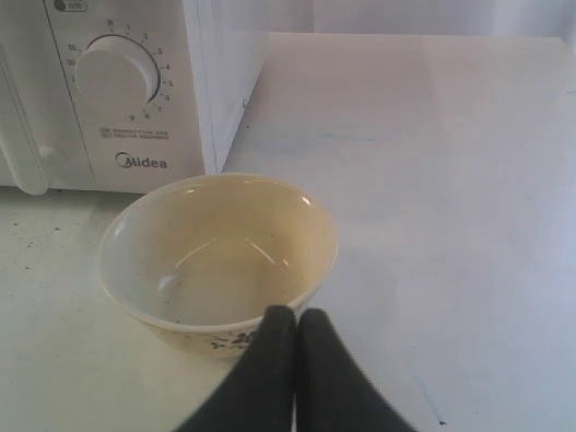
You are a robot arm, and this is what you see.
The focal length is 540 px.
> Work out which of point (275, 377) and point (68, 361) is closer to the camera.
point (275, 377)
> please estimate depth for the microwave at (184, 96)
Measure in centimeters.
34.3
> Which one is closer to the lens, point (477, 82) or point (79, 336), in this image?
point (79, 336)
